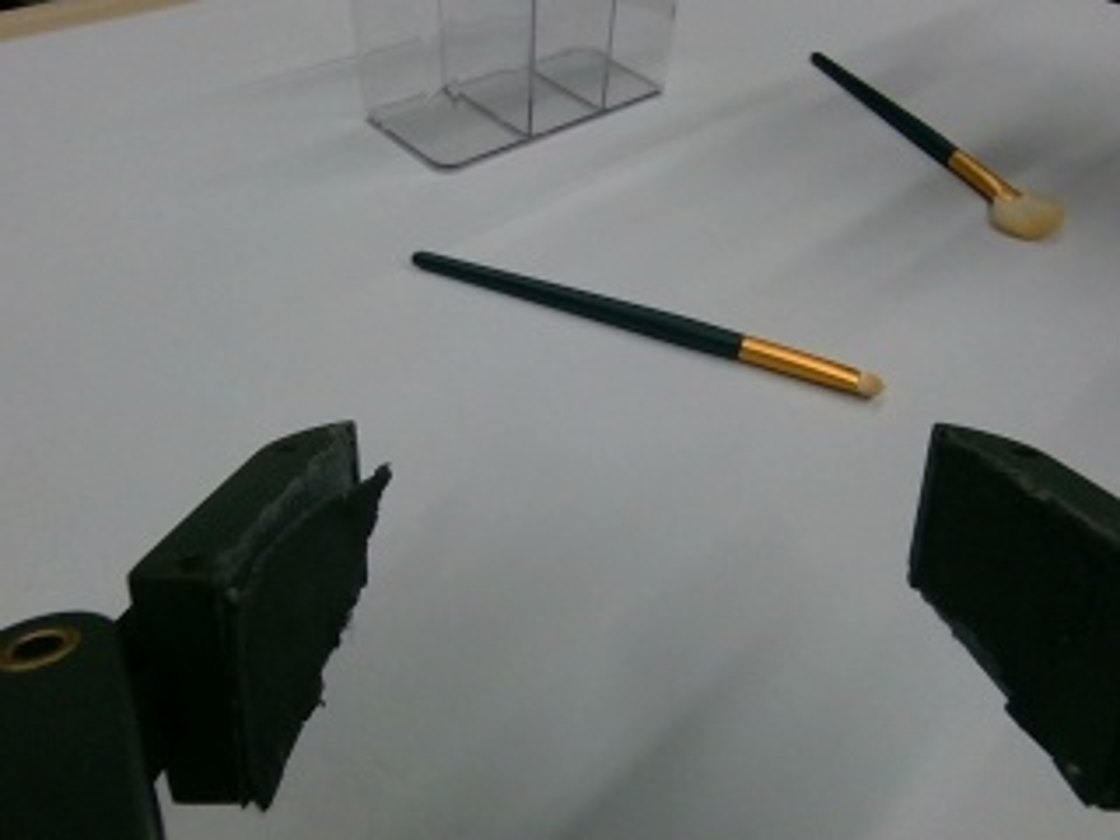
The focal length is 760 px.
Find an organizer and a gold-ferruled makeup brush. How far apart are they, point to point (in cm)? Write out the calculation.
Organizer: pixel (484, 71), depth ~ 27.6 cm
Gold-ferruled makeup brush: pixel (1023, 215), depth ~ 29.0 cm
Offset in the image plane ~ 21.1 cm
Depth offset = 29.0 - 27.6 = 1.4 cm
Total distance = sqrt(offset in the image plane**2 + depth offset**2) = sqrt(21.1**2 + 1.4**2) = 21.1 cm
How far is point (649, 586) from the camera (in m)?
0.181
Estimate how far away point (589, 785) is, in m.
0.150
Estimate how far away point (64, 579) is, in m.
0.170
